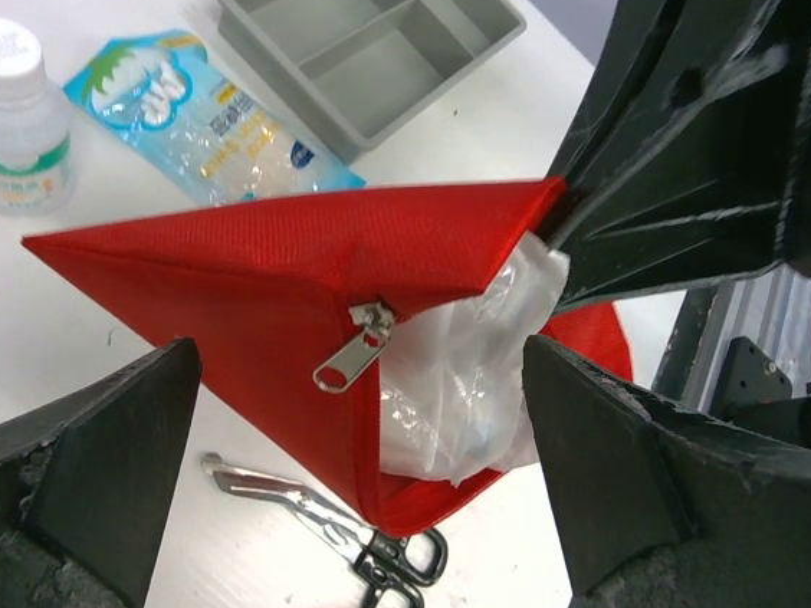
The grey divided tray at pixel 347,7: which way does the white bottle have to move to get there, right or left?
right
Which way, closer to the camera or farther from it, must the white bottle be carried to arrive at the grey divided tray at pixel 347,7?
farther
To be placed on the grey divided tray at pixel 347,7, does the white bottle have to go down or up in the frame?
up
